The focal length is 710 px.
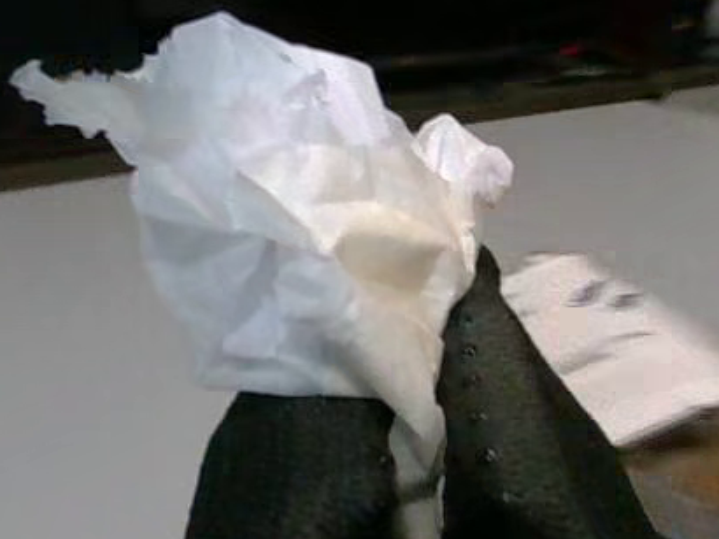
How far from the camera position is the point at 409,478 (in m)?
0.068

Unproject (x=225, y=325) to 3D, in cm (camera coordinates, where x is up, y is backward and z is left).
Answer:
(-0.5, -7.0, 1.3)

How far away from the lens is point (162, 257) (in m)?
0.075

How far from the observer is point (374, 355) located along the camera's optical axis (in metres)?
0.064

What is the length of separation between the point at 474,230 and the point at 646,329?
240mm

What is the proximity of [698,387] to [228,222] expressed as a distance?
0.781 feet

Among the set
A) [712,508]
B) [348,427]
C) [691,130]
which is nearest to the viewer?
[348,427]

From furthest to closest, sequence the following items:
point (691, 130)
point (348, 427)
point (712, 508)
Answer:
point (691, 130) → point (712, 508) → point (348, 427)

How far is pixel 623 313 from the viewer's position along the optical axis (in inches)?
12.11

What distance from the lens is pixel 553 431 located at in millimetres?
62

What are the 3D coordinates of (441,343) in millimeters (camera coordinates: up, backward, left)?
(-7, -69, -8)

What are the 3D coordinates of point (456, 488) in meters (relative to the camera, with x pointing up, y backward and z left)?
(-0.018, -0.063, -0.008)

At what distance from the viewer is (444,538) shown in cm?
6.6

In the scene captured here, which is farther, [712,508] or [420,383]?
[712,508]

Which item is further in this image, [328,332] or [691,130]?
[691,130]

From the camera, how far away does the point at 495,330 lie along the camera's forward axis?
70 mm

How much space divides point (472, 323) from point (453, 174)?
0.074ft

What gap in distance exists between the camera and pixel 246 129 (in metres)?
0.076

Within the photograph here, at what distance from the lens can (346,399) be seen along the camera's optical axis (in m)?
0.064

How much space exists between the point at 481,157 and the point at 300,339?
0.040 metres

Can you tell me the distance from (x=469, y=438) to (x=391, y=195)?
2.5 cm

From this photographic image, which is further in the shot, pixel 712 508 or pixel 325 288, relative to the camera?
pixel 712 508

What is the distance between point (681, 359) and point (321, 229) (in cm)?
24.7
